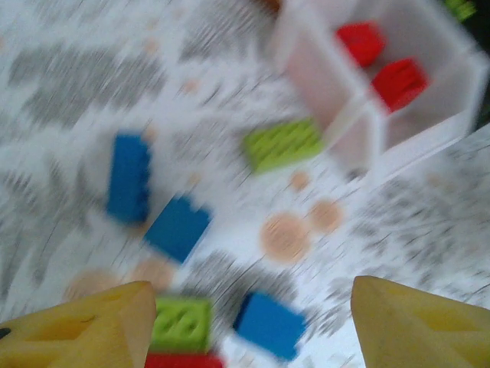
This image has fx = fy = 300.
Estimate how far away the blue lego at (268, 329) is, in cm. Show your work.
Physical size ~ 2.9 cm
Endpoints: (259, 346), (282, 305)
Size in pixels = sqrt((282 - 259)**2 + (346 - 305)**2) = 47 px
Distance from the camera = focal length * physical size / size in pixels = 300 * 2.9 / 47 = 18.5 cm
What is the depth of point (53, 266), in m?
0.211
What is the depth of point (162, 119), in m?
0.263
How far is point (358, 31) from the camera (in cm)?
28.7
